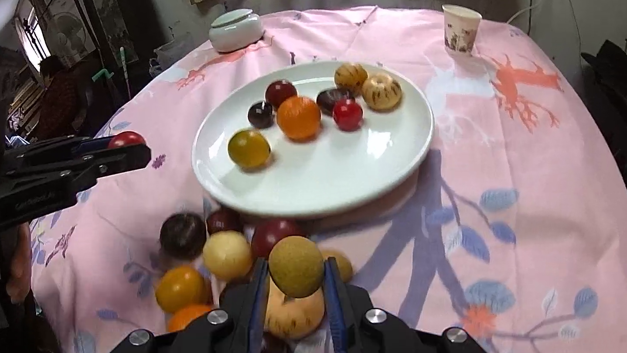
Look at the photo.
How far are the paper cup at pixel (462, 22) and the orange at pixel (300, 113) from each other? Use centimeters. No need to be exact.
roughly 33 centimeters

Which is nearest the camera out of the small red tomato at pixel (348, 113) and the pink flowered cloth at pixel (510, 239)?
the pink flowered cloth

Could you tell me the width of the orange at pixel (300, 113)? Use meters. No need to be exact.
roughly 0.04 meters

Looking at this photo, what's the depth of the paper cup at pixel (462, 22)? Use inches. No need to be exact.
roughly 12 inches

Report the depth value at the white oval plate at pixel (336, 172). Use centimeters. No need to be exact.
roughly 24 centimeters

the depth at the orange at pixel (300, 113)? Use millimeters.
roughly 258 millimeters

